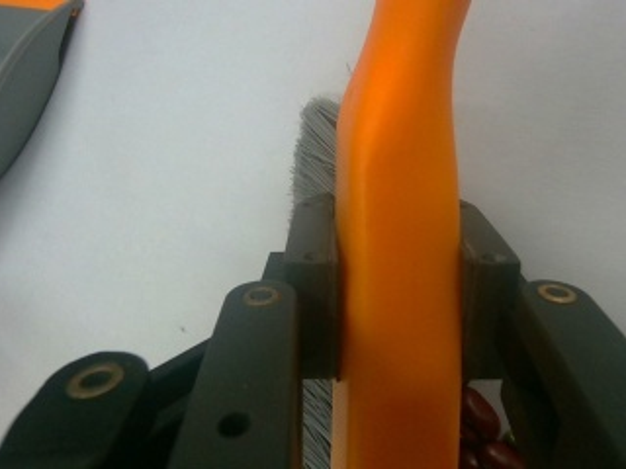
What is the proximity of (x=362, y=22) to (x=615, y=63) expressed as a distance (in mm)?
75

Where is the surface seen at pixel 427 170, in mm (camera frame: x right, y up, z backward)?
(18, 10, -66)

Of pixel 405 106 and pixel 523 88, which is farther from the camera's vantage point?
pixel 523 88

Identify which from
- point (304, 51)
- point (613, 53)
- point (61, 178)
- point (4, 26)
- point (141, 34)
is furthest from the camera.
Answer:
point (4, 26)

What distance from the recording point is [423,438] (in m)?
0.068

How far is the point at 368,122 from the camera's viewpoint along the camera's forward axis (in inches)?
2.59

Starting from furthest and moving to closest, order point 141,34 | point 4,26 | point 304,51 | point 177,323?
point 4,26 → point 141,34 → point 177,323 → point 304,51

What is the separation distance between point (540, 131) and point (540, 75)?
16mm

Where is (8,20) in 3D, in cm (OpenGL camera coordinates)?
(-15.8, 11.2, -23.7)

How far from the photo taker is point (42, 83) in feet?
0.701

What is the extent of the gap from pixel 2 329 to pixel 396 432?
23.3cm

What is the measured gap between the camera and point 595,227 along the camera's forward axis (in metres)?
0.098

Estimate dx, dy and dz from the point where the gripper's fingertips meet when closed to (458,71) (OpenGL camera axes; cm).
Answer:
(2.3, 5.3, -0.8)

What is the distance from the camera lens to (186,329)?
0.164 m

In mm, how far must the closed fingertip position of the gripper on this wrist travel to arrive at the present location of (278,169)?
56

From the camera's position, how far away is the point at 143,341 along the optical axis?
0.176 m

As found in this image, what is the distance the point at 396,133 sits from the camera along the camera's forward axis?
6.5 cm

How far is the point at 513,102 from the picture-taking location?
0.362ft

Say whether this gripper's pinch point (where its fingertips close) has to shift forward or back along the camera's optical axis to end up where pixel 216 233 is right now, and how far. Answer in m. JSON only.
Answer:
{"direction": "forward", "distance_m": 0.049}

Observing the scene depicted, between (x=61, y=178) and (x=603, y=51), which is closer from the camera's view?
(x=603, y=51)

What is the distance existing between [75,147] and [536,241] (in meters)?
0.203

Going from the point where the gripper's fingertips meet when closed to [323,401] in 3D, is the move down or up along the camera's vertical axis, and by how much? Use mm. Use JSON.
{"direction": "down", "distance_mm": 39}

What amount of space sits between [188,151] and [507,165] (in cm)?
11.9

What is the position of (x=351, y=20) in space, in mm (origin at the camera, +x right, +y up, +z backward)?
(13, 70, -139)

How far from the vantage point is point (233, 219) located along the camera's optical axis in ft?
0.514

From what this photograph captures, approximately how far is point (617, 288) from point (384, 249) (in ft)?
0.222

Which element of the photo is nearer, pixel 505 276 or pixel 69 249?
pixel 505 276
